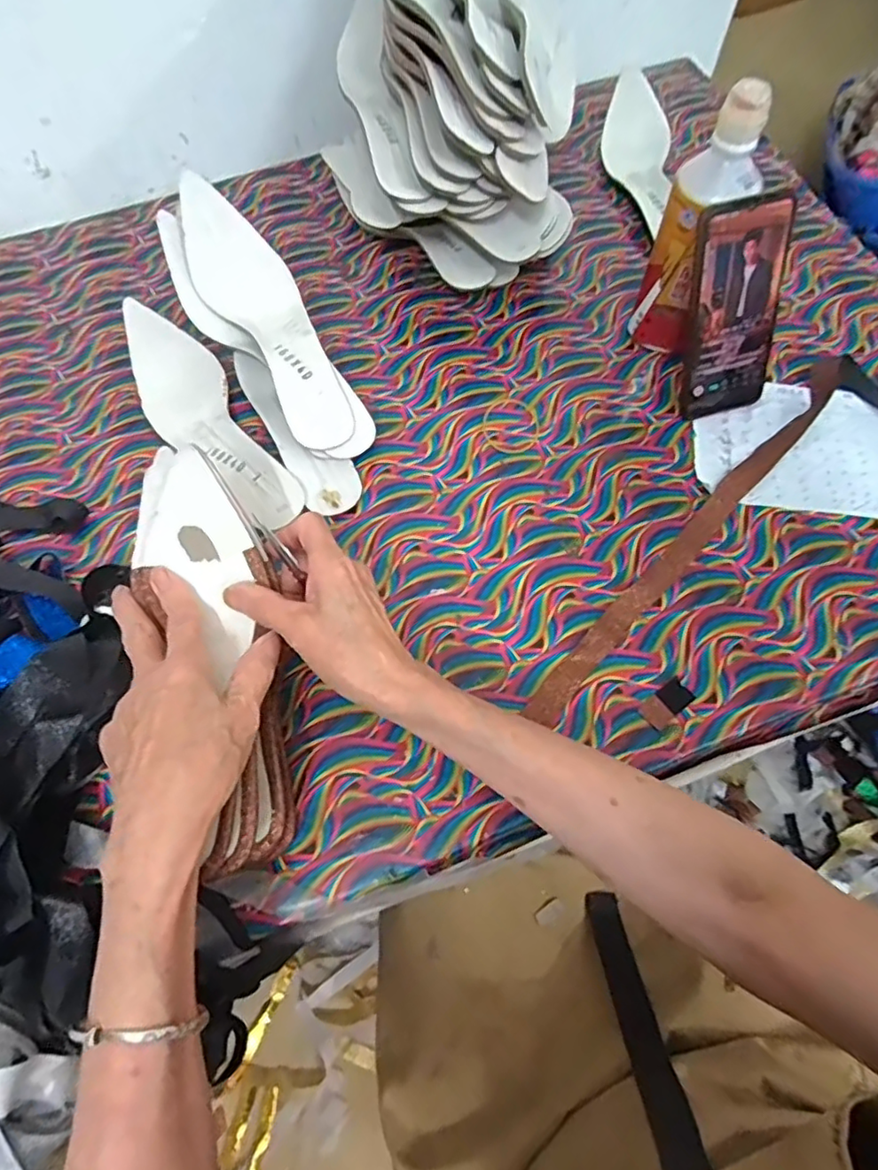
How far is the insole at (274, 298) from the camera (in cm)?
50.3
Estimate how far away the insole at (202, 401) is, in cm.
51.7
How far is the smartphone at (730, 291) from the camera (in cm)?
48.3
